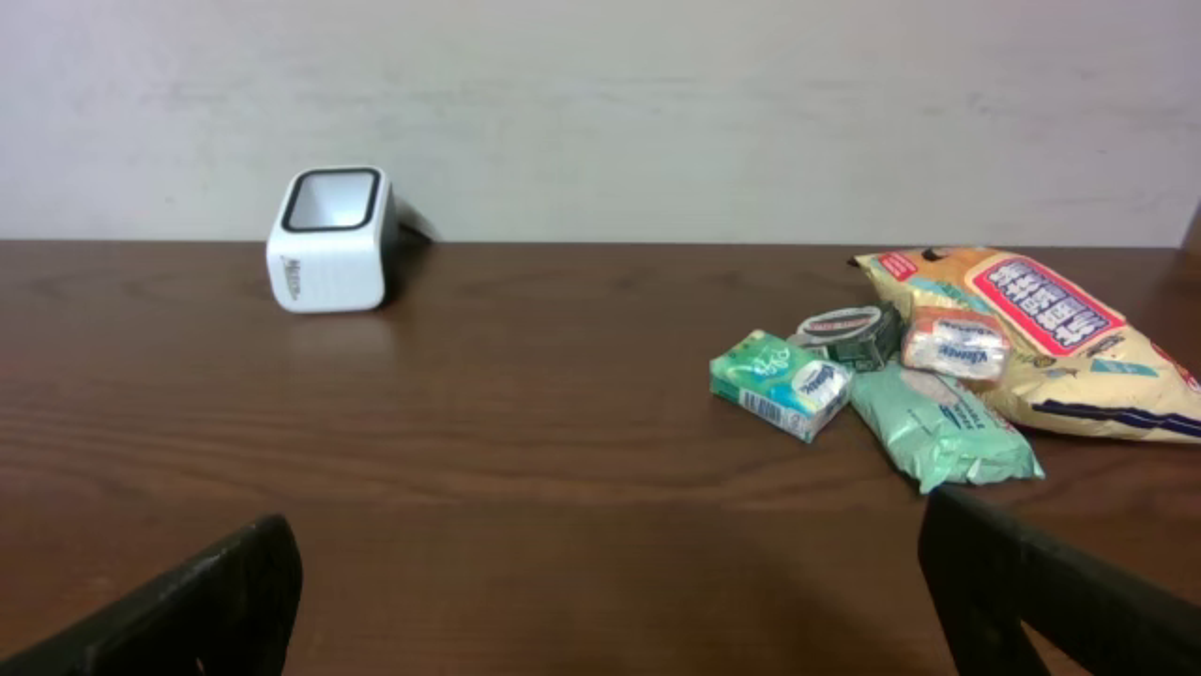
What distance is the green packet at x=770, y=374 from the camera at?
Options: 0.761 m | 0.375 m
0.375 m
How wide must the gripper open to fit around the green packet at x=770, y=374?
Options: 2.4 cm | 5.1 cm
5.1 cm
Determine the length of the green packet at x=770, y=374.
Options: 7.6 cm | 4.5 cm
7.6 cm
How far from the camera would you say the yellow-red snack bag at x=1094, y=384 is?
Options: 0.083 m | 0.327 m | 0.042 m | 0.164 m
0.327 m
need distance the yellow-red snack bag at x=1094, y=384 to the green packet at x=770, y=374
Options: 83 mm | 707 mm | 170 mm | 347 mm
170 mm
